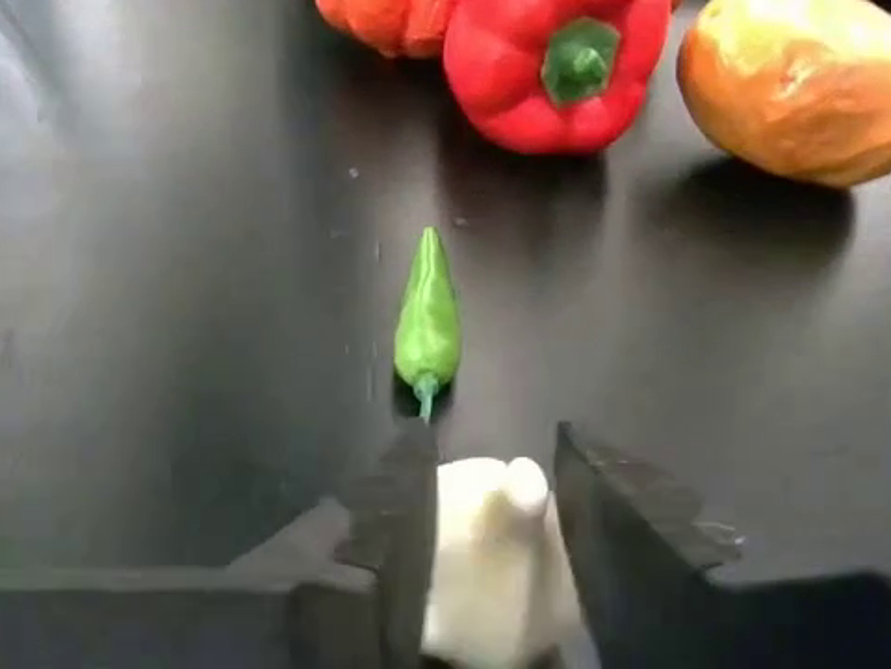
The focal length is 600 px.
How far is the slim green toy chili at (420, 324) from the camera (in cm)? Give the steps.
Real span ≈ 1.6 cm
Opposite edges: (398, 324), (459, 324)
Span in the image = 459 − 398 = 61 px
Depth = focal length × real span / span in the image = 600 × 1.6 / 61 = 15.7 cm
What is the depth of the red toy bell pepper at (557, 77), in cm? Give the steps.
Real span ≈ 7.1 cm
Opposite edges: (446, 77), (648, 77)
Span in the image = 648 − 446 = 202 px
Depth = focal length × real span / span in the image = 600 × 7.1 / 202 = 21.1 cm
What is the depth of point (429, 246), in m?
0.17
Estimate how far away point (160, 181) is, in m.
0.20
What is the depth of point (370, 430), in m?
0.14
